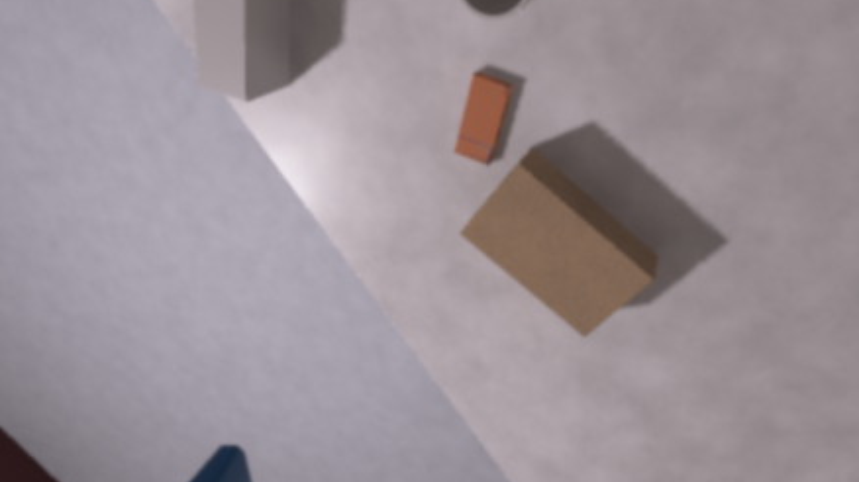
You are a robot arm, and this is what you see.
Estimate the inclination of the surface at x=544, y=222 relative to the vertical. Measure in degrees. 90
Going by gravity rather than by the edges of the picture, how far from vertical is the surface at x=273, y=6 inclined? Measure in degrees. 0
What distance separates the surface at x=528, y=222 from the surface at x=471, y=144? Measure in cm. 8
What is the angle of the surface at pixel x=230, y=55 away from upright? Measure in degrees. 90
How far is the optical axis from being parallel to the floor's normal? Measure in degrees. 35
